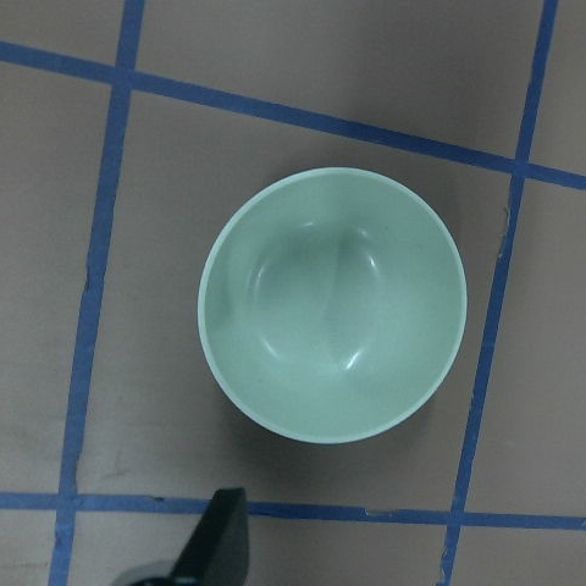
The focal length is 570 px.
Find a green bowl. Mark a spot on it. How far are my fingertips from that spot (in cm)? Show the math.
Where the fingertips would meet: pixel (415, 498), depth ~ 16.0 cm
Green bowl: pixel (332, 296), depth ~ 33.6 cm
Ahead = object depth - fingertip depth = 33.6 - 16.0 = 17.6 cm
Right of the fingertips ~ -3.6 cm
Down from the fingertips ~ -5.7 cm
Straight-line distance = sqrt(ahead**2 + right**2 + down**2) = sqrt(17.6**2 + (-3.6)**2 + (-5.7)**2) = 18.8 cm
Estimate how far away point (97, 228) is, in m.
0.309
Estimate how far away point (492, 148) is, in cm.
36.2
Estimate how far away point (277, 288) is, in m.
0.327
